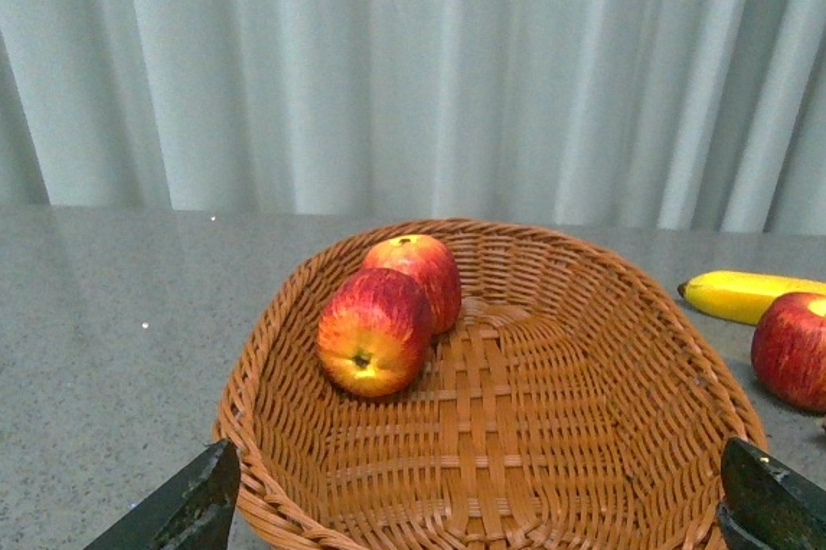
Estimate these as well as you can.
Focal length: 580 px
my fingertips and the short banana seen at 728,294, less than 83 centimetres apart? (yes/no)
yes
Measure how far the red apple seen at 815,354 is from the gripper's fingertips. Measure in centimeters. Roughly is fine. Write numbers in words.
thirty-two centimetres
How far apart sideways are the gripper tips and the wicker basket seen at 513,506, and in what direction? Measure in centimeters. Roughly is fine. Write numbers in words.
right by three centimetres
In the wrist camera, up or down from the end effector centerline, how far is the wicker basket seen at 513,506? Measure in centimeters. Roughly is fine. Write numbers in words.
down by thirteen centimetres
How far ahead, along the approach direction, is the wicker basket seen at 513,506 from the gripper fingers? Measure in centimeters. Roughly is fine. Write numbers in words.
eleven centimetres
